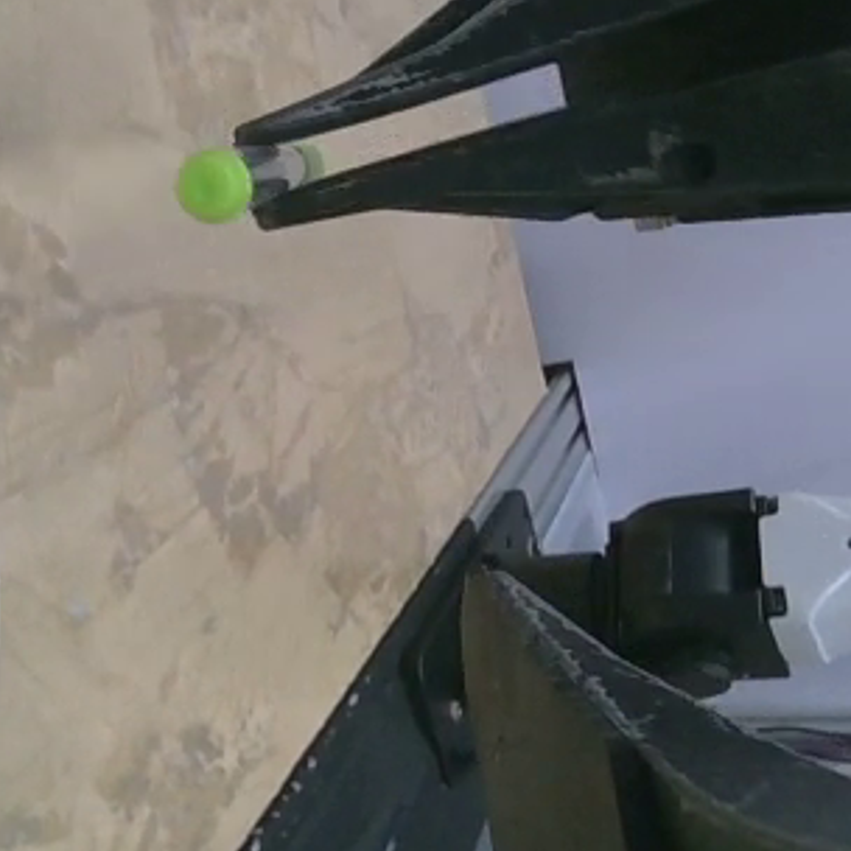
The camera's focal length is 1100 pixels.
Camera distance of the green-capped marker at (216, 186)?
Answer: Somewhere near 155 millimetres.
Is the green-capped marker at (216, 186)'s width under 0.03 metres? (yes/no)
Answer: Yes
